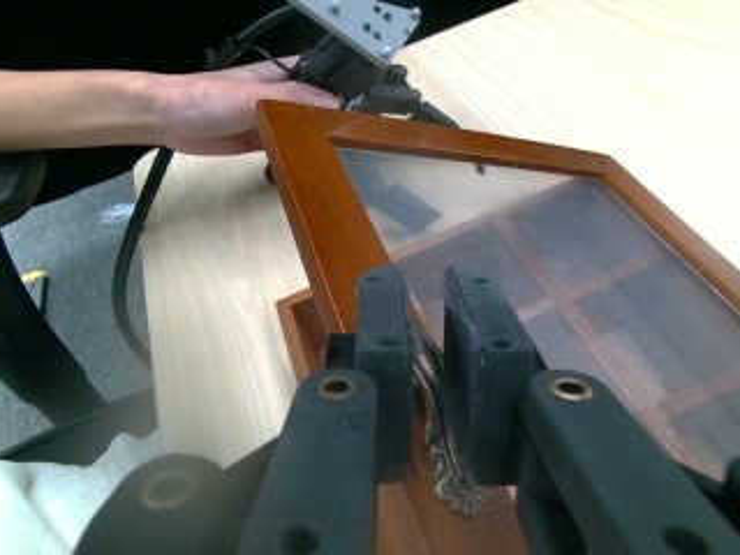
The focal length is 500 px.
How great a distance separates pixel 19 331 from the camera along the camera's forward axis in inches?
17.09

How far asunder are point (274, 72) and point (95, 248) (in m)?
1.40

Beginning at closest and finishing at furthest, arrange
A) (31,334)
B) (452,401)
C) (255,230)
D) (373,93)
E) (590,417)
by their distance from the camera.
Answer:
(590,417) < (452,401) < (373,93) < (255,230) < (31,334)

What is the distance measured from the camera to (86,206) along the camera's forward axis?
1.65m

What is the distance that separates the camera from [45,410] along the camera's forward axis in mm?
507

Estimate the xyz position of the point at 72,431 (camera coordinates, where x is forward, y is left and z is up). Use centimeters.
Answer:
(48.7, 28.8, -14.9)

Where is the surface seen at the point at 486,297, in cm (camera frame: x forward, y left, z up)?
(9.2, -2.2, -0.4)

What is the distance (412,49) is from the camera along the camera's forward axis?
20.14 inches

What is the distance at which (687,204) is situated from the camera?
12.52 inches

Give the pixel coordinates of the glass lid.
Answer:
(583,278)

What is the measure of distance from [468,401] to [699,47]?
0.47 metres

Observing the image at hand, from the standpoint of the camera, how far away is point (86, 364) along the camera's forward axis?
1231 millimetres

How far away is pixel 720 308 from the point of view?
0.23 metres

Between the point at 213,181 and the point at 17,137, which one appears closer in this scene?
the point at 17,137

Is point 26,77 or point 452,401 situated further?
point 26,77

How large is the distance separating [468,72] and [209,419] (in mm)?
372

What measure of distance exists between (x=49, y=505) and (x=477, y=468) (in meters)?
0.39

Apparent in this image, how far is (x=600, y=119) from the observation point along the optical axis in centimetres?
38.7
